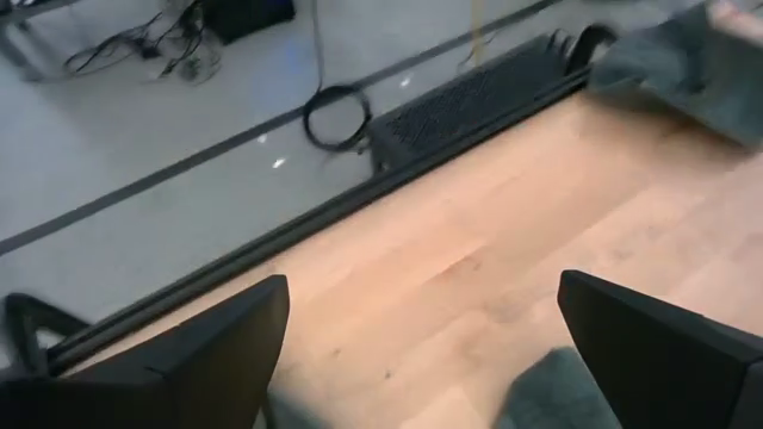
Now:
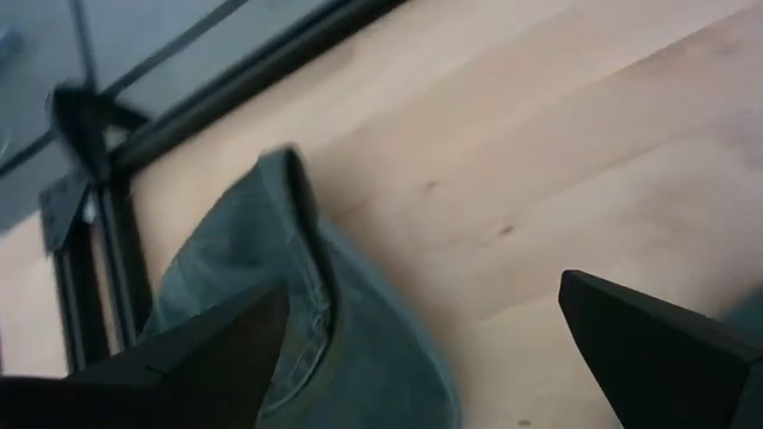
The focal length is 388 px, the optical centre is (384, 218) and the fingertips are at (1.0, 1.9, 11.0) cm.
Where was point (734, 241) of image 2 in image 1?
[504, 363]
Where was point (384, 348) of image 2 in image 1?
out of view
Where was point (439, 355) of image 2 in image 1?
out of view
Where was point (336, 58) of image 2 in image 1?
[263, 271]
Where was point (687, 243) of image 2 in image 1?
[483, 367]
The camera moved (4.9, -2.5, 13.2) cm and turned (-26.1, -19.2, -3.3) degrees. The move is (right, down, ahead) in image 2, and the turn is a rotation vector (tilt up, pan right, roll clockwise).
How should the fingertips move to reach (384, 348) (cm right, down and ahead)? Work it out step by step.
Same point in image 1: out of view, so can't triangulate
Depth by eye ≈ 21.0 cm
Right of the camera = (x − centre x) × depth ÷ focal length = (384 − 384) × 21.0 ÷ 388 = 0.0 cm
Down from the camera = (y − centre y) × depth ÷ focal length = (348 − 218) × 21.0 ÷ 388 = 7.0 cm
From the fingertips = (right, down, depth) − fingertips = (0.0, 7.0, 21.0) − (1.0, 1.9, 11.0) = (-1.0, 5.1, 10.0) cm
Between the fingers? no
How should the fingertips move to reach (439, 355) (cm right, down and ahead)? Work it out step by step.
Same point in image 1: out of view, so can't triangulate
Depth by eye ≈ 20.5 cm
Right of the camera = (x − centre x) × depth ÷ focal length = (439 − 384) × 20.5 ÷ 388 = 2.9 cm
Down from the camera = (y − centre y) × depth ÷ focal length = (355 − 218) × 20.5 ÷ 388 = 7.2 cm
From the fingertips = (right, down, depth) − fingertips = (2.9, 7.2, 20.5) − (1.0, 1.9, 11.0) = (1.9, 5.3, 9.5) cm
Between the fingers? no
